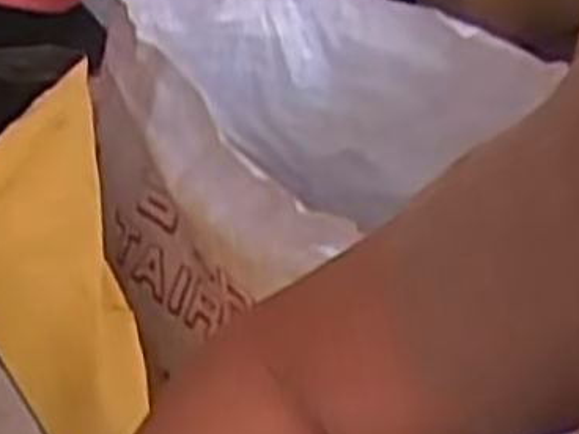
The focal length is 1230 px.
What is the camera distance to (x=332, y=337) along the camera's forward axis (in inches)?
13.15

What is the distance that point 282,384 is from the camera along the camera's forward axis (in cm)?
34.1

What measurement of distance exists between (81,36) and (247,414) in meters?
0.757

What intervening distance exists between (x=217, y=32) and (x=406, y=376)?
674 millimetres

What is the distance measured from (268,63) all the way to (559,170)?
711 millimetres

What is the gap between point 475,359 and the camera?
12.13 inches

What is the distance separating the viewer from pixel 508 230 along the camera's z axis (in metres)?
0.302

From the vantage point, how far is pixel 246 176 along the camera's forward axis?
2.607 feet

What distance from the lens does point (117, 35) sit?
0.870m

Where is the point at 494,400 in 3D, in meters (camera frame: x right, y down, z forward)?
(0.050, 0.045, 0.314)

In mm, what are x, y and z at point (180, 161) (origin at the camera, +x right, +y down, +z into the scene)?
(-73, -37, 831)

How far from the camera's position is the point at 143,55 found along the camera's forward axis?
0.886 m

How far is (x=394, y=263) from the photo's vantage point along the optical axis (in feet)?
1.078

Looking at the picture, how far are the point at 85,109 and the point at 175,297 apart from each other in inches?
7.92

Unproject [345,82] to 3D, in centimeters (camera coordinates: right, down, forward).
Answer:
(4.1, -10.5, 101.3)

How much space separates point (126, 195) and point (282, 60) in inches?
7.16

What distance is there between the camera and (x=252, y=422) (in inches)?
13.18
